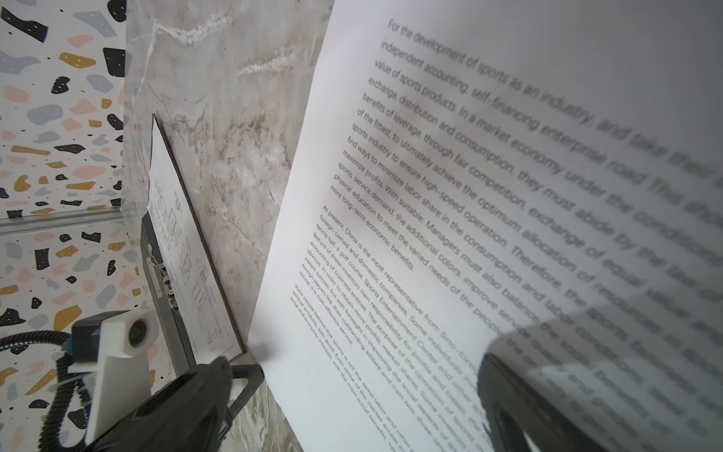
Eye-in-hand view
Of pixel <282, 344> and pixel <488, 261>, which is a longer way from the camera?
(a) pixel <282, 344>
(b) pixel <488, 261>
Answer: a
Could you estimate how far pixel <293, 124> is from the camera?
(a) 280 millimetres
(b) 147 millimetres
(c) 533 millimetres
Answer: b
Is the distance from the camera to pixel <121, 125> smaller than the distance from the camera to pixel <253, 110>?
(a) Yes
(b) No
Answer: b
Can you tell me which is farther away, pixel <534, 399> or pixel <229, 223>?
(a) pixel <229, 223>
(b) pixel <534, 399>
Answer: a
